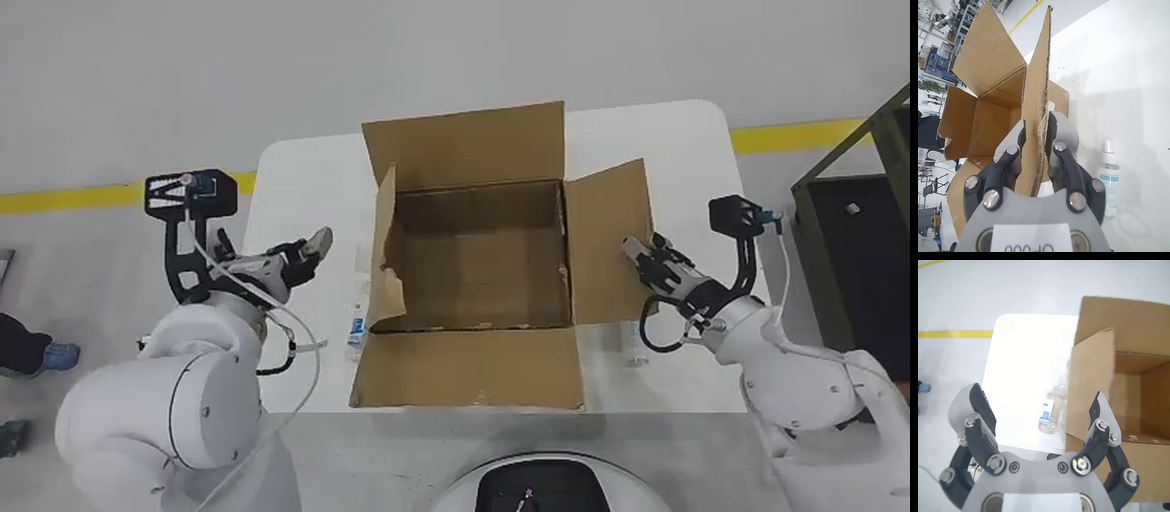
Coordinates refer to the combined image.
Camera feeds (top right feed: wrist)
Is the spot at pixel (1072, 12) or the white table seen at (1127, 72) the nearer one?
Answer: white table seen at (1127, 72)
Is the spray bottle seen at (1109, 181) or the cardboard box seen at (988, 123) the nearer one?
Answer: spray bottle
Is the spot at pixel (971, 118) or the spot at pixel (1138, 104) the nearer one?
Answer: spot at pixel (1138, 104)
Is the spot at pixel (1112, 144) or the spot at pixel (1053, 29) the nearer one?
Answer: spot at pixel (1112, 144)
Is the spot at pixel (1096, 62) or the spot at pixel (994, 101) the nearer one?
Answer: spot at pixel (1096, 62)
